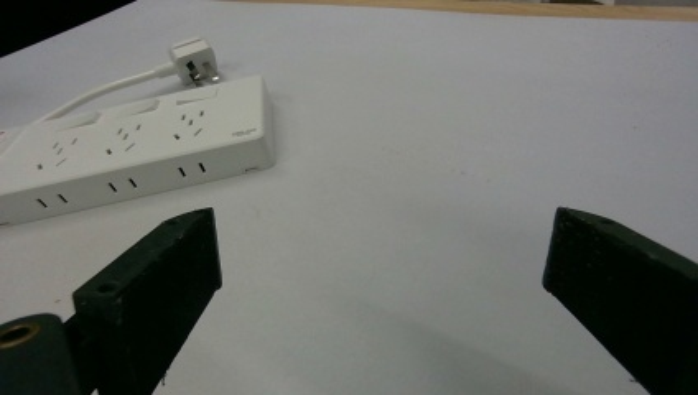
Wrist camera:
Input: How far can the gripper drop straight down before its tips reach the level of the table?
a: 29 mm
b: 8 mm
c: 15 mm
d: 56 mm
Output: d: 56 mm
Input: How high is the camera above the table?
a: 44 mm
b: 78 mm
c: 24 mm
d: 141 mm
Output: d: 141 mm
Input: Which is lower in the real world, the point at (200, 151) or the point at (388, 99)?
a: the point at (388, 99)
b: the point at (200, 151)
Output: a: the point at (388, 99)
